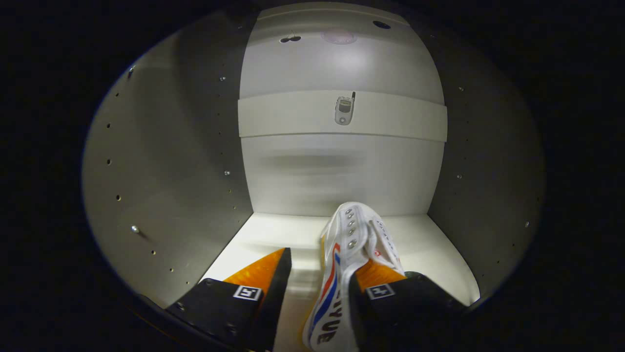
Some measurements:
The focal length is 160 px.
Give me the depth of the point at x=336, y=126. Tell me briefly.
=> 210 mm.
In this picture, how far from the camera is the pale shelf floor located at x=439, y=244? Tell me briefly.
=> 167 mm or so.
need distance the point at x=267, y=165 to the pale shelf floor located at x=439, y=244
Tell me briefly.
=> About 305 mm, straight-line.
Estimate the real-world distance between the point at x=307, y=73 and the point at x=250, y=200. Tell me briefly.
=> Looks like 266 mm.
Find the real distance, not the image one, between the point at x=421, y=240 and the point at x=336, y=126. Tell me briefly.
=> About 230 mm.
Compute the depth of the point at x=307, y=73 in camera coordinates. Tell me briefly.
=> The camera is 183 mm from the point at x=307, y=73.
